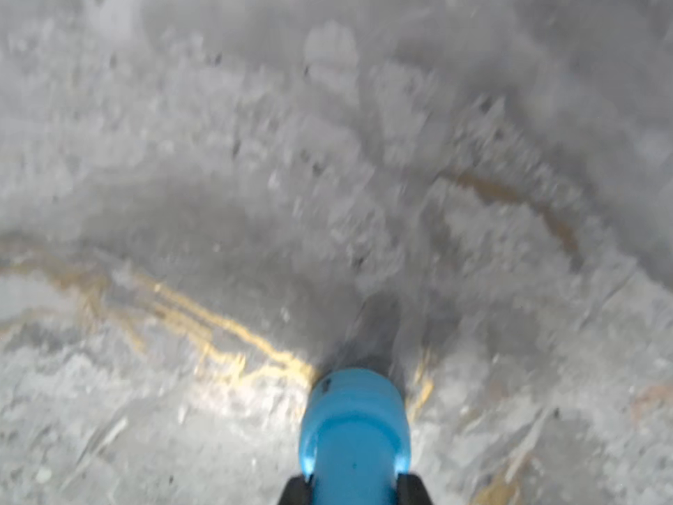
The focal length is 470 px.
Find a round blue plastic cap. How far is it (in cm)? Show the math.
Pixel: (353, 430)
Opposite edges: (306, 476), (396, 476)
Apparent size = 396 - 306 = 90 px
Real size ≈ 1.7 cm
Distance from the camera = focal length × real size / apparent size = 470 × 1.7 / 90 = 8.9 cm
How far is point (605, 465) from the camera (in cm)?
11.9
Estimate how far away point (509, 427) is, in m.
0.117
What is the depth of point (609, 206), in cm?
10.3
